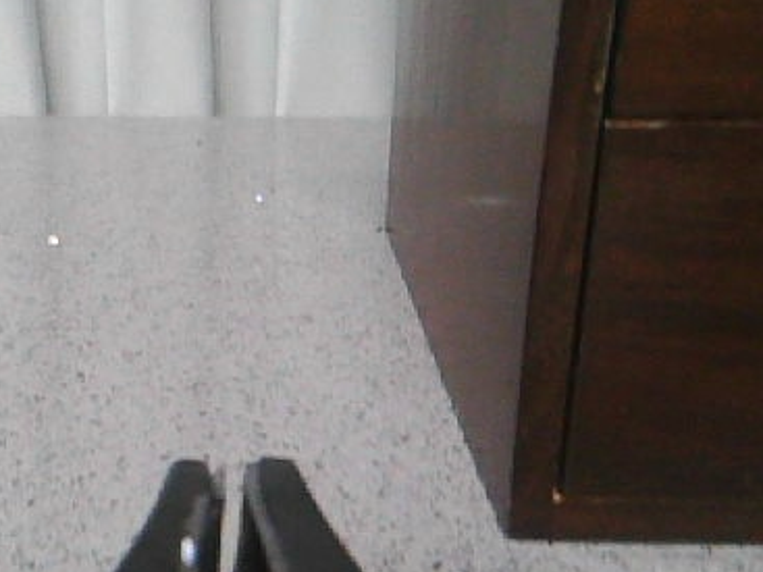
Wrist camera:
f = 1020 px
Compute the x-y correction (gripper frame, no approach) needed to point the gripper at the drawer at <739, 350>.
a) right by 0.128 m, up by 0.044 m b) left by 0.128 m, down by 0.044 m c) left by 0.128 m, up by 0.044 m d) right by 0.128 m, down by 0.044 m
d
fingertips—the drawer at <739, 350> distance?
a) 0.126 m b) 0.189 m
b
